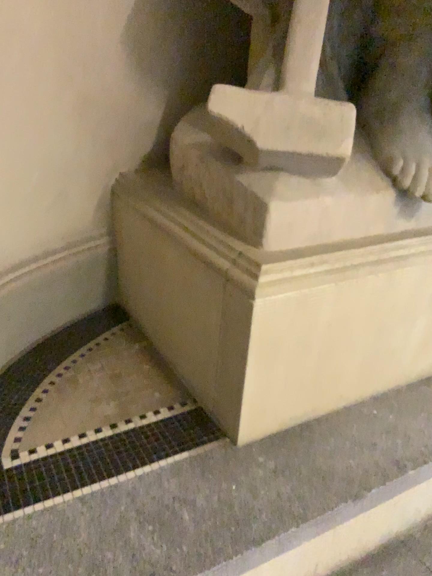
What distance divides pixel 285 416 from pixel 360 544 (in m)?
0.52

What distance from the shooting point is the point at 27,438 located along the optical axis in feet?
4.17

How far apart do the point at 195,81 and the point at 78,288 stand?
3.11 ft

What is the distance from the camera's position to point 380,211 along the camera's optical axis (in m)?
1.34

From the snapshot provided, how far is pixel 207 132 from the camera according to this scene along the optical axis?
4.84 feet

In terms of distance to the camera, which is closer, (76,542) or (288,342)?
(76,542)

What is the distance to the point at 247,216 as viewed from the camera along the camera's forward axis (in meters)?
1.21

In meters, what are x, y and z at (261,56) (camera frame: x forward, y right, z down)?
(1.55, 0.14, -0.74)

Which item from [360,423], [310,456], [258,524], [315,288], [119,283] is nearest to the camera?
[258,524]

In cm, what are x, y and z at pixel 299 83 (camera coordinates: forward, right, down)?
(115, 20, -48)

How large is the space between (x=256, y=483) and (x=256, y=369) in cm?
28

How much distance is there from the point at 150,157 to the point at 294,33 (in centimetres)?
86

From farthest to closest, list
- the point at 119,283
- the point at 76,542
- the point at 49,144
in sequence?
1. the point at 119,283
2. the point at 49,144
3. the point at 76,542

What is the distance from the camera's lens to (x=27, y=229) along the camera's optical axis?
1571mm

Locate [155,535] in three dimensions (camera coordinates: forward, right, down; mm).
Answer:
(1030, -131, 530)

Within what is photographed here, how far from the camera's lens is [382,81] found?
1362 millimetres

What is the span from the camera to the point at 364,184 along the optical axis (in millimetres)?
1290

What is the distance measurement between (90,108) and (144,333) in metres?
0.80

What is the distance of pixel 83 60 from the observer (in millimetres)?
1568

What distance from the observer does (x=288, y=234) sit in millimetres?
1198

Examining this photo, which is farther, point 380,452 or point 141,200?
point 141,200

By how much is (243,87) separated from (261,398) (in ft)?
3.68

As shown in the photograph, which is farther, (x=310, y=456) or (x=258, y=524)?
(x=310, y=456)
